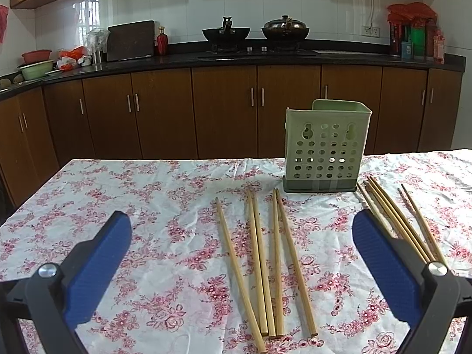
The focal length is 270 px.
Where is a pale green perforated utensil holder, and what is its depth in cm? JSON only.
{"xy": [325, 137], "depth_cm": 39.9}
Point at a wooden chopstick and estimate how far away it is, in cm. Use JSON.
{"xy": [260, 344], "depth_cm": 18.8}
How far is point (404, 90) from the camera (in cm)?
152.4
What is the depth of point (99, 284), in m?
0.077
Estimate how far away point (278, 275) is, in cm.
27.1
